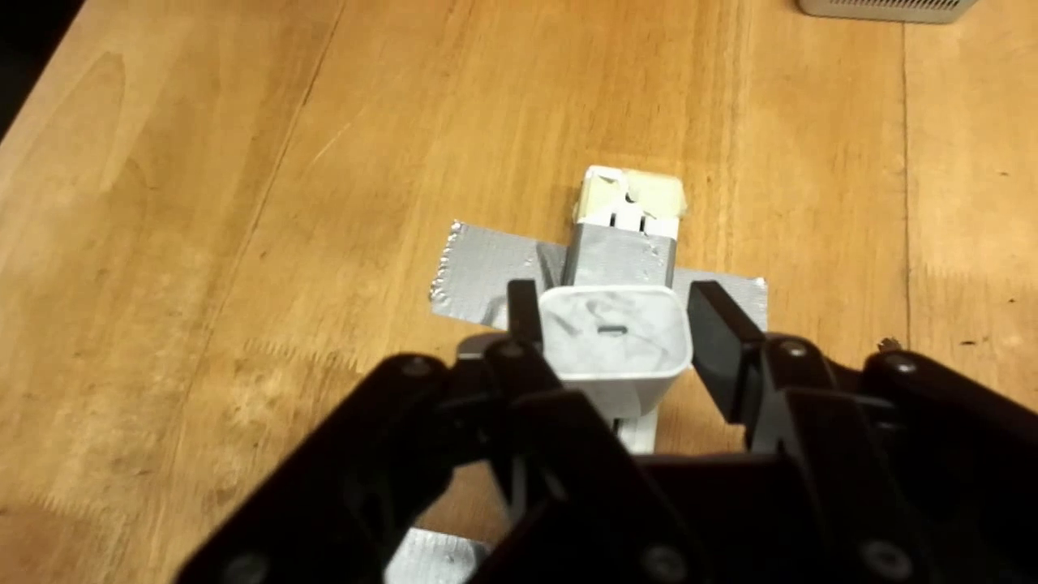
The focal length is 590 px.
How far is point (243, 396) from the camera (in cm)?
26.2
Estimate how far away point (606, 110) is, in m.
0.310
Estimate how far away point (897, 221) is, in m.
0.283
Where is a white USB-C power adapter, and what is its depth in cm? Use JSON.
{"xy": [620, 353], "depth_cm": 15.8}
